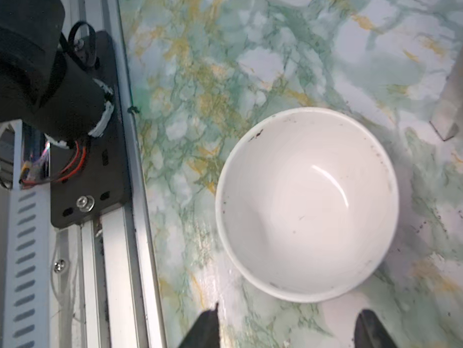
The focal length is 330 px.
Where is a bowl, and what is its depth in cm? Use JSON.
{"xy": [306, 195], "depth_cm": 25.8}
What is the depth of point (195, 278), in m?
0.260
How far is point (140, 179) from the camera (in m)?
0.305
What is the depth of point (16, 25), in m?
0.217
